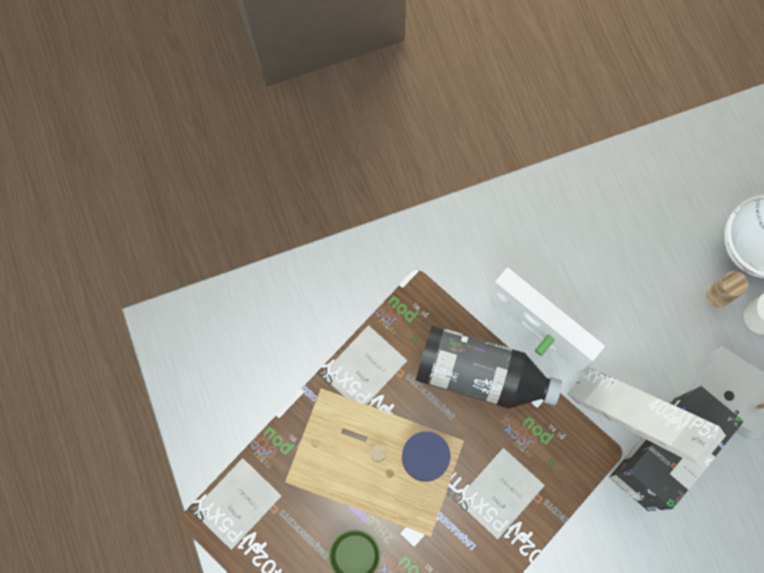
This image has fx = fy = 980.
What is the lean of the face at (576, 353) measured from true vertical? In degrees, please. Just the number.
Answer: 1
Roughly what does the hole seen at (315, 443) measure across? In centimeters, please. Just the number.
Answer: 1.0
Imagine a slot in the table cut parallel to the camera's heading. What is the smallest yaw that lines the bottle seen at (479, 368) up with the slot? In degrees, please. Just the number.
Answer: 71
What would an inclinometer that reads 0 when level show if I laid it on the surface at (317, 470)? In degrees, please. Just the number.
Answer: 0
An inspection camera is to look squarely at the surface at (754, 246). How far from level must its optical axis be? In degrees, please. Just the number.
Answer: 90
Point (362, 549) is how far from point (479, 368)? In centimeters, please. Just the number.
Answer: 24.3
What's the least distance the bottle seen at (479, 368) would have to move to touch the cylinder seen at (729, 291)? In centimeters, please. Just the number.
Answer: 21.2
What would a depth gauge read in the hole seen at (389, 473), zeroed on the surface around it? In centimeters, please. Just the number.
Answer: 0.7
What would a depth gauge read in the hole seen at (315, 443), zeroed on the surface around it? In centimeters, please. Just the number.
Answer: 0.5
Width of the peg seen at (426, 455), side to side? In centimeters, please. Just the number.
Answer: 5.5
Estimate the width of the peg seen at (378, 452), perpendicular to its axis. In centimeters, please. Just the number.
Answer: 1.8
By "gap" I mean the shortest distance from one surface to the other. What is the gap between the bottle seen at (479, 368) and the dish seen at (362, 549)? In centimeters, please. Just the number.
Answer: 17.7
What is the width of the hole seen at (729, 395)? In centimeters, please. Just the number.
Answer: 1.2
